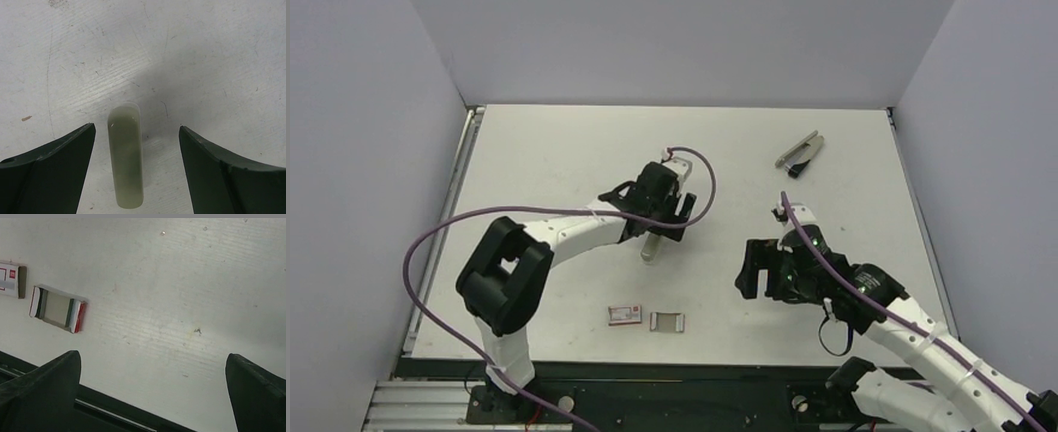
how far is the point at (x=135, y=323) from the point at (x=228, y=428) in real life
Answer: Looks like 14.8cm.
Can you tell me which is farther away, the point at (x=228, y=428) or the point at (x=10, y=372)?
Answer: The point at (x=10, y=372), by depth.
Tell me the distance from the viewpoint to the point at (x=218, y=365).
Answer: About 27.8cm from the camera.
Checking: how far is the point at (x=218, y=365) from the point at (x=10, y=372)?
Answer: My estimate is 27.7cm.
What's the depth of the point at (x=135, y=323) in this frame?
Answer: Close to 30.5cm.
Range to the point at (x=270, y=335)?
Answer: Depth: 25.7cm.
The point at (x=233, y=316) is how far from the camera?
Answer: Estimated at 26.6cm.
I'd like the distance from the camera to the point at (x=221, y=346).
Answer: About 27.5cm.
